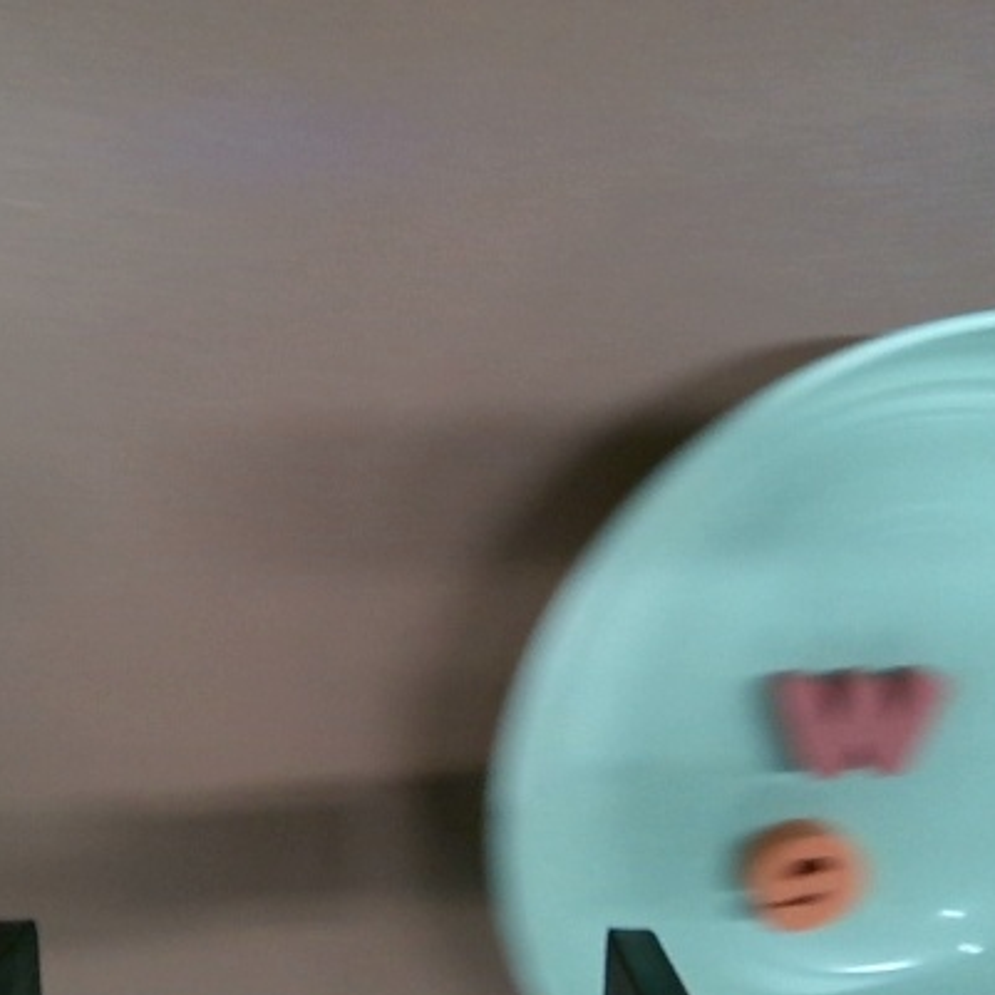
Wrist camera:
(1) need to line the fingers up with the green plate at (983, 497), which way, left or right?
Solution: Right.
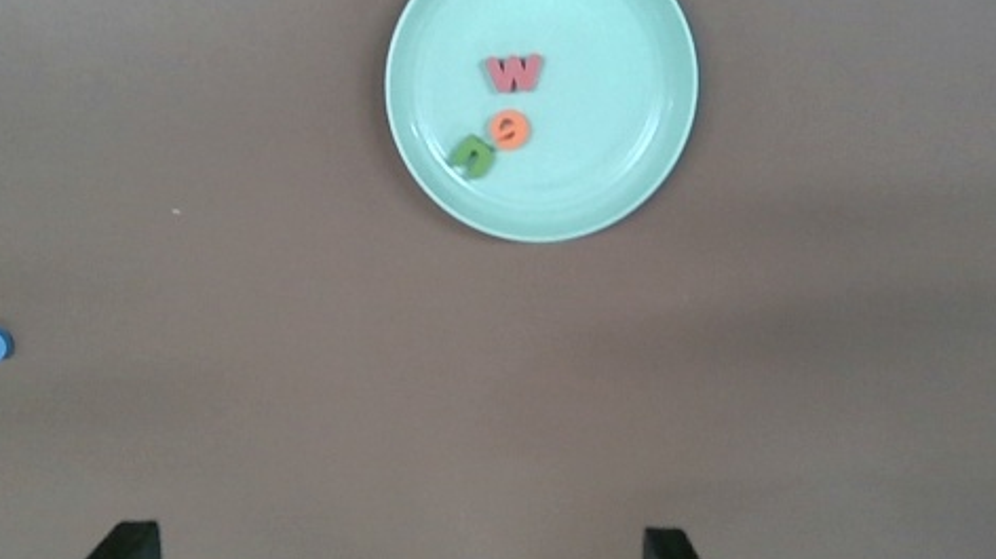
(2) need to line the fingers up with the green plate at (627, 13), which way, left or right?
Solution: Right.
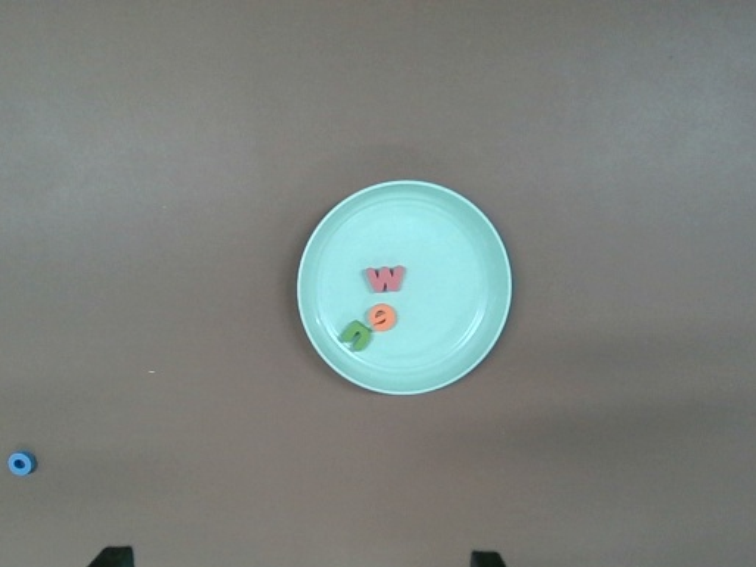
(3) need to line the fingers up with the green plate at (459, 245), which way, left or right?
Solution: Right.
